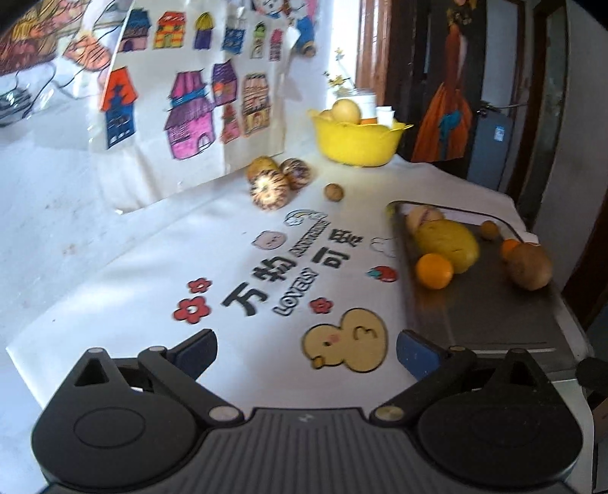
Operator: Distance of the printed cloth @ column 160, row 266 from camera < 17 centimetres? Reply YES or NO.
Robot: NO.
Operator: Measure the spot at pixel column 284, row 322 to the printed cloth @ column 160, row 266, straight line. [centimetres]
Robot: 14.1
Operator: Tell me how far into the scene the spot at pixel column 230, row 231 sits, measured from the camera. [centimetres]
Robot: 31.4
Operator: Is the spot at pixel column 338, row 374 in excess of 9.2 centimetres from the lens? Reply YES or NO.
Robot: YES.
Operator: Find which of the spot at pixel column 245, row 265 and the spot at pixel column 321, row 217 lies farther from the camera.
Robot: spot at pixel column 321, row 217
Operator: Quick one: depth of the spot at pixel column 167, row 262? [centimetres]
Robot: 25.9
Operator: Identify the one closer to the camera: the spot at pixel column 284, row 322 or the spot at pixel column 320, row 198.
Robot: spot at pixel column 284, row 322
